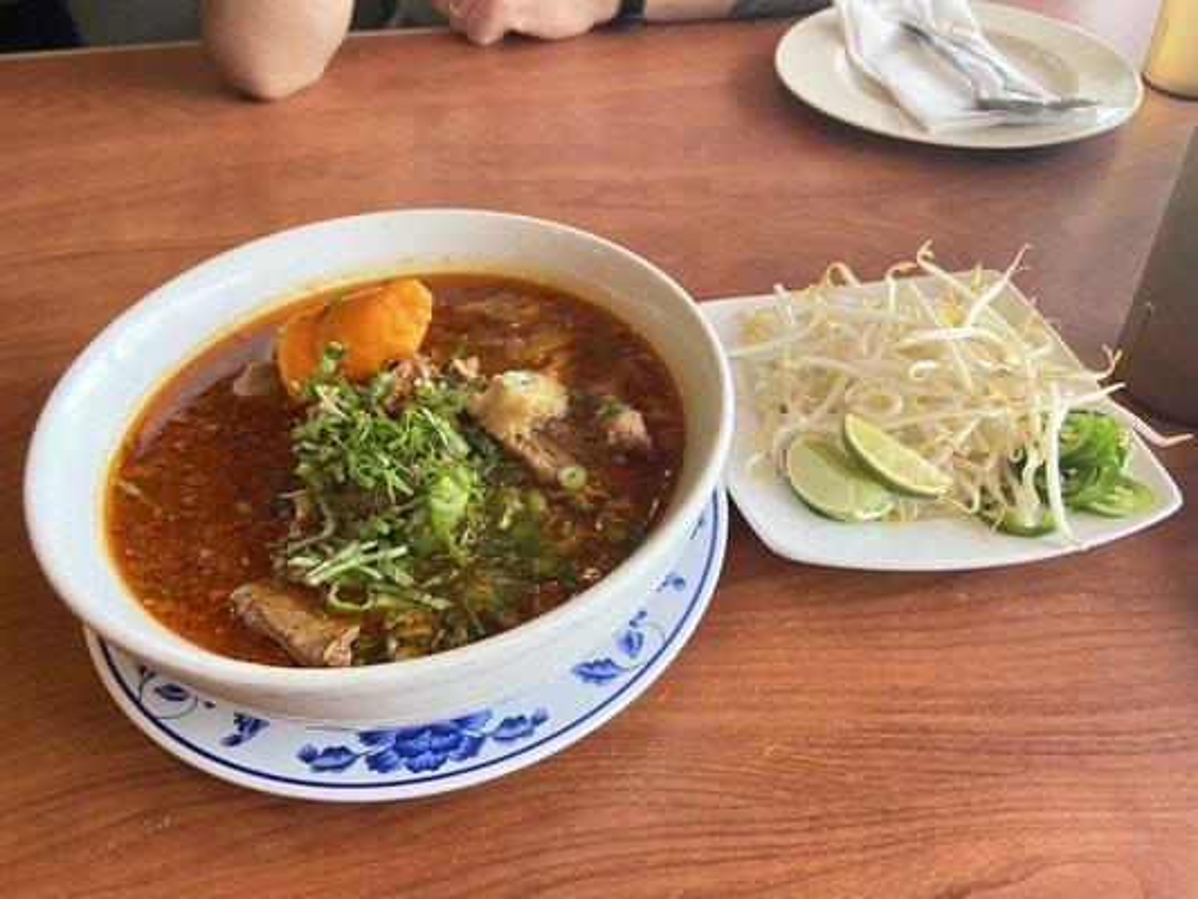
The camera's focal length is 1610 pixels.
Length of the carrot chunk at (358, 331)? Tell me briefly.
Approximately 5.6 centimeters.
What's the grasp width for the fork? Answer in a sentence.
My estimate is 2.2 centimeters.
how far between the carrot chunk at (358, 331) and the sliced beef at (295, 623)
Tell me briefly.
11.6 centimeters
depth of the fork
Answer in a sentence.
It's roughly 79.4 centimeters from the lens.
